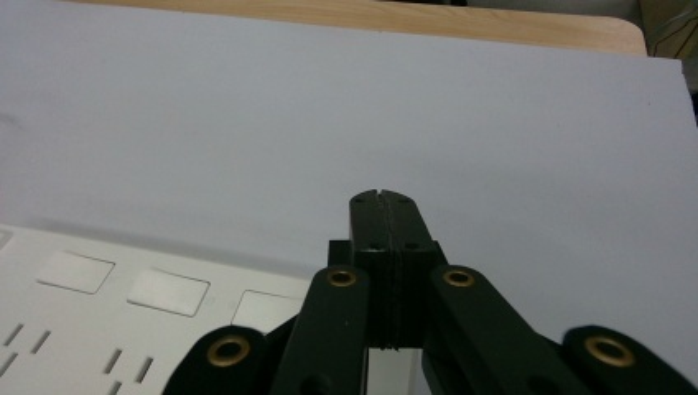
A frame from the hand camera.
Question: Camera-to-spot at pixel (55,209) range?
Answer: 199 mm.

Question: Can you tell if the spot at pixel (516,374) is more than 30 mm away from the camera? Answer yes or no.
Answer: Yes.

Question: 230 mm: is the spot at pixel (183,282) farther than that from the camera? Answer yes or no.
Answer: No.

